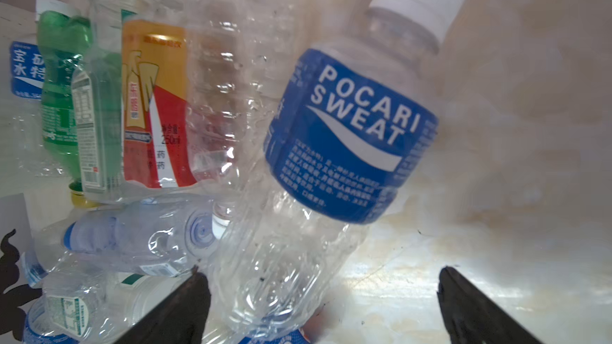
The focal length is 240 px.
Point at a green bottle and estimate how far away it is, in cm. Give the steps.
Position in the image: (65, 34)
Endpoints: (54, 157), (66, 15)
Apparent span = √((66 - 54)² + (157 - 15)²) = 143 px
Actual span ≈ 11.6 cm
Distance = focal length × actual span / apparent span = 240 × 11.6 / 143 = 19.5 cm
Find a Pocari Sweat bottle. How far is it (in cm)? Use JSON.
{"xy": [352, 132], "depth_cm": 7.6}
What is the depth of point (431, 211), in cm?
12.3
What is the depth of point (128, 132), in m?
0.145
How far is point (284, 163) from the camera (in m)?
0.087
